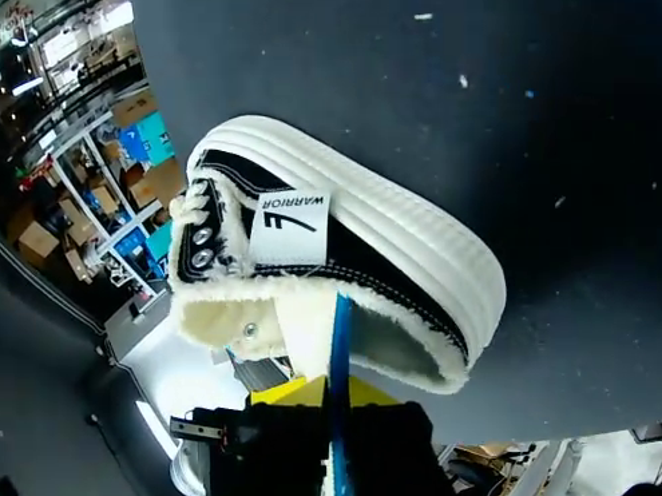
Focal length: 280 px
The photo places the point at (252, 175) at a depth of 146 millimetres.
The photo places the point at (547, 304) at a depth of 94 millimetres.
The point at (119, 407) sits 2602 millimetres from the camera.
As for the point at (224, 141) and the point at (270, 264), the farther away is the point at (224, 141).
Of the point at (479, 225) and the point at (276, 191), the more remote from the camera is the point at (276, 191).
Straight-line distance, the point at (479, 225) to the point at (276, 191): 94 millimetres.
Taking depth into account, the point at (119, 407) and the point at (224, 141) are 4387 millimetres apart.
